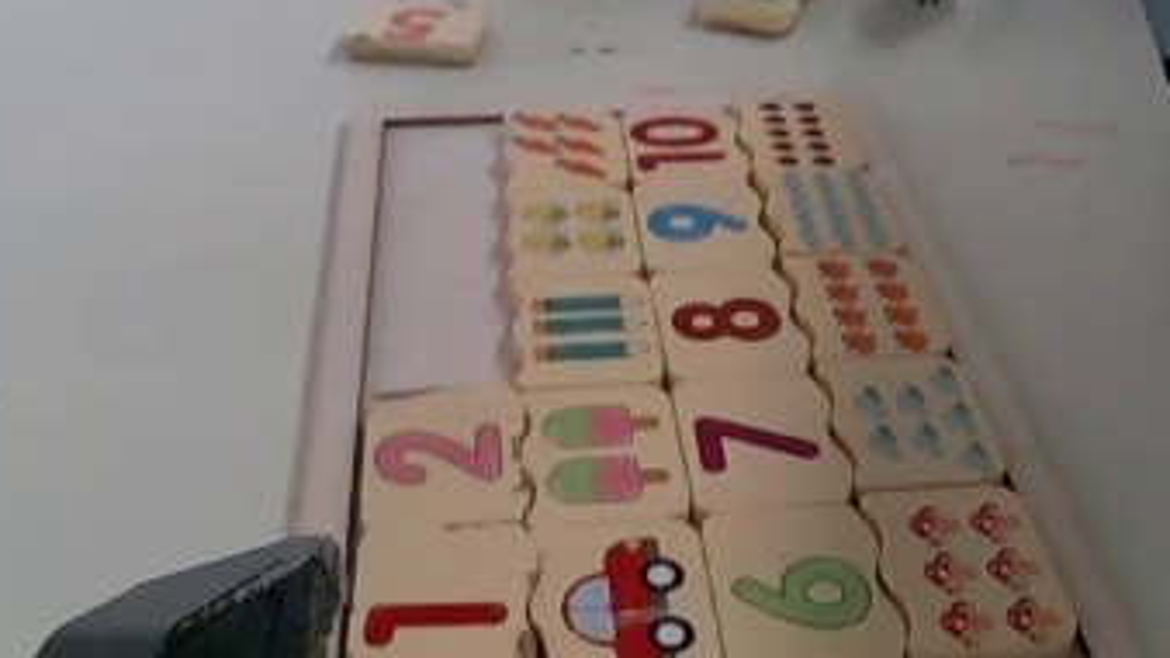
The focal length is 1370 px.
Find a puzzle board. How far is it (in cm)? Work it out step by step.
Position in the image: (669, 455)
Edges: (298, 458), (1019, 407)
Apparent size = √((1019 − 298)² + (458 − 407)²) = 723 px
Physical size ≈ 13.3 cm
Distance = focal length × physical size / apparent size = 1370 × 13.3 / 723 = 25.2 cm
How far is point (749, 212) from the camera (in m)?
0.30
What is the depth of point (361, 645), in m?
0.20
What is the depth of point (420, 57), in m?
0.36
